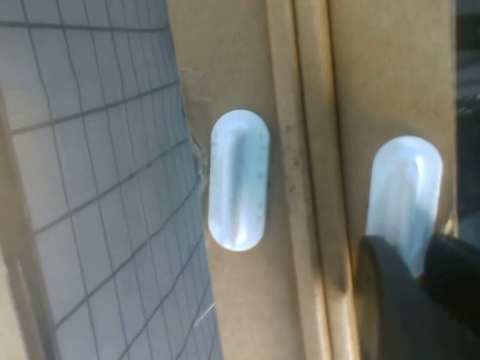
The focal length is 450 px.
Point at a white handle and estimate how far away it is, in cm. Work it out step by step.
Pixel: (405, 188)
Edge pixels: (369, 202), (437, 209)
Size in pixels = √((437 - 369)² + (209 - 202)²) = 68 px
Real size ≈ 1.6 cm
Depth = focal length · real size / size in pixels = 450 · 1.6 / 68 = 10.6 cm
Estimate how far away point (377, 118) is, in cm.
11.3
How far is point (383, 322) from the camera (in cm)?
7.6
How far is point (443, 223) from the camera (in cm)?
11.5
